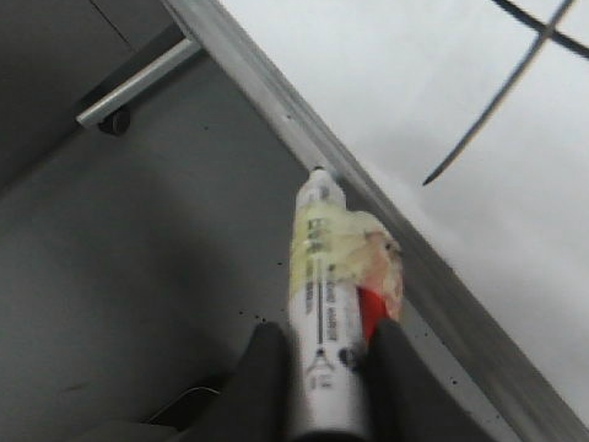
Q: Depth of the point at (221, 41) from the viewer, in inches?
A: Depth: 9.8 inches.
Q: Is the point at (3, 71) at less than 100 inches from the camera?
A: yes
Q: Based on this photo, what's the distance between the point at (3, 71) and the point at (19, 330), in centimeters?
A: About 48.2 centimeters, straight-line.
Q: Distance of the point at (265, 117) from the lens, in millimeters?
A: Maybe 238 millimeters.
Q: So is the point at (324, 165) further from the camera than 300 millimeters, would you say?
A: no
